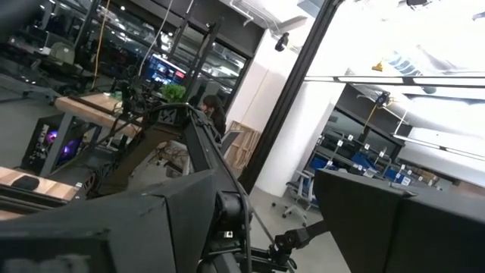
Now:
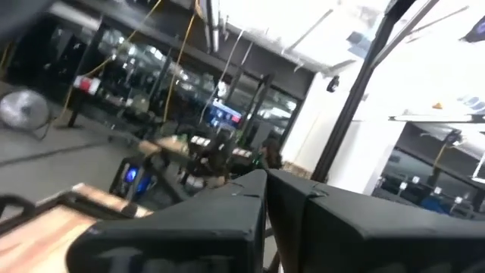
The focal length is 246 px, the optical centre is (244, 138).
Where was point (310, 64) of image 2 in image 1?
[259, 18]
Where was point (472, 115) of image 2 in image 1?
[403, 78]
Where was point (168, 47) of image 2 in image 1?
out of view
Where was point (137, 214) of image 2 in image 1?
[39, 189]
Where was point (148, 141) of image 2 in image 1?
[68, 97]
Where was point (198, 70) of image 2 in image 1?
[134, 18]
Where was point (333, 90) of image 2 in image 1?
[281, 49]
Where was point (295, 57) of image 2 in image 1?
[244, 9]
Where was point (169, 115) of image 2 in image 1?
[102, 69]
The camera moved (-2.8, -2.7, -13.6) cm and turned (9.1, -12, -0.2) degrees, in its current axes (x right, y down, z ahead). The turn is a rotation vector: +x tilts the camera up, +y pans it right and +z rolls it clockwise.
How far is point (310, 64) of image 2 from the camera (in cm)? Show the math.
Same point in image 1: (259, 18)
Lens distortion: small
Without the rotation = (259, 18) rotated by (-9.1, 12, 0.2) degrees = (310, 60)
Shift in y = 60 - 64 = -4 px, too small to triangulate
Depth ≈ 488.7 cm
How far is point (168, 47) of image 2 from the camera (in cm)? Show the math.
Same point in image 1: out of view, so can't triangulate
Depth ≈ 469.2 cm
